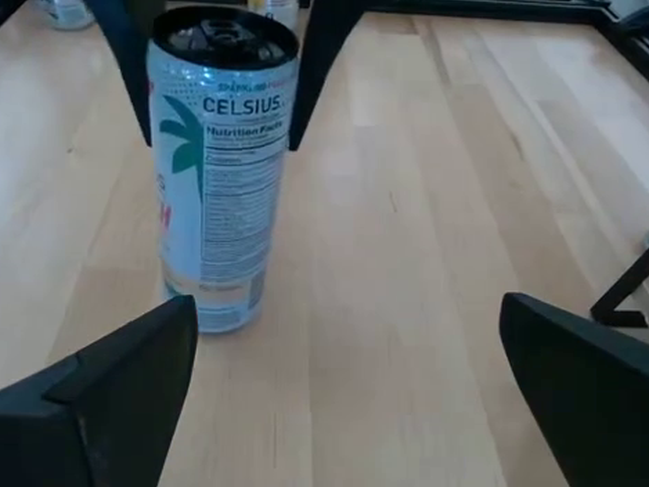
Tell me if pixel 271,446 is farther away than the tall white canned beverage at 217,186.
yes

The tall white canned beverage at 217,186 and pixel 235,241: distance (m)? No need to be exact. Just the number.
0.03

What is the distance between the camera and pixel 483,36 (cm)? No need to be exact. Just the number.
55

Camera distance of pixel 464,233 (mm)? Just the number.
329

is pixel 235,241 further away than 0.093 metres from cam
yes

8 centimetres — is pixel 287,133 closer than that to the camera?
no

